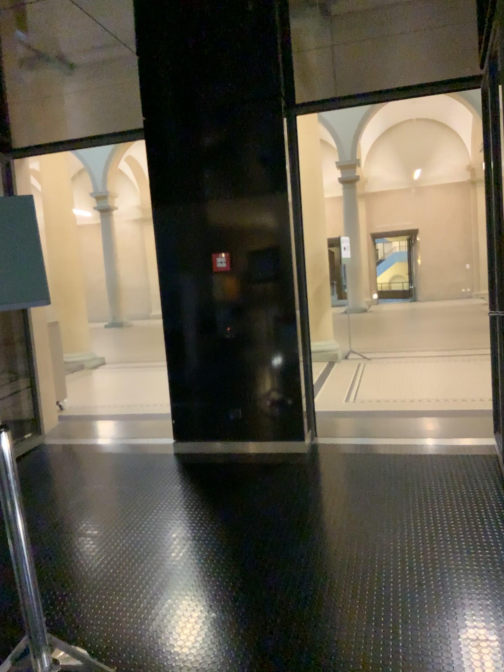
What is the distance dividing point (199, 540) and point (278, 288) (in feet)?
6.18

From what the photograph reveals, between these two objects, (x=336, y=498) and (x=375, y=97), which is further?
(x=375, y=97)

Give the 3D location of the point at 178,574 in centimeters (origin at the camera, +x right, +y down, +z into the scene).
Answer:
(-35, 119, 273)

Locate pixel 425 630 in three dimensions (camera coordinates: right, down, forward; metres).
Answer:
(0.69, 1.18, 2.21)

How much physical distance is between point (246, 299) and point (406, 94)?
6.21 ft

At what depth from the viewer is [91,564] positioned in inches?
113

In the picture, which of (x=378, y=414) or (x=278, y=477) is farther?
(x=378, y=414)

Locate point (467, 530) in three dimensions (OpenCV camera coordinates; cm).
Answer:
(114, 106, 296)

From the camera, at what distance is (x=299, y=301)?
4.13 m

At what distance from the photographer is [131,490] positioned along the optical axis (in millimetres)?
3754

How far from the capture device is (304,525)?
3.09 meters

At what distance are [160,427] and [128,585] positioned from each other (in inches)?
89.7

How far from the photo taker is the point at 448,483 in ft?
11.5

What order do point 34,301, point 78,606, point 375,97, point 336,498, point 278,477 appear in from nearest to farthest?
1. point 34,301
2. point 78,606
3. point 336,498
4. point 278,477
5. point 375,97

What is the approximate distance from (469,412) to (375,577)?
8.04 feet

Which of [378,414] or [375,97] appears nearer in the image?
[375,97]

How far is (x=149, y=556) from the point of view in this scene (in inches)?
115

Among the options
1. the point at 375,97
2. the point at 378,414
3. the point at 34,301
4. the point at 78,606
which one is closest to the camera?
the point at 34,301

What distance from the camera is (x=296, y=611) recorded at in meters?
2.37

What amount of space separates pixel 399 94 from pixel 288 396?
2.37 meters

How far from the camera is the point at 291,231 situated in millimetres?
4230

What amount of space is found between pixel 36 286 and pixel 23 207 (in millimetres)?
292

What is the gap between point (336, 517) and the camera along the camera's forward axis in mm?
3166
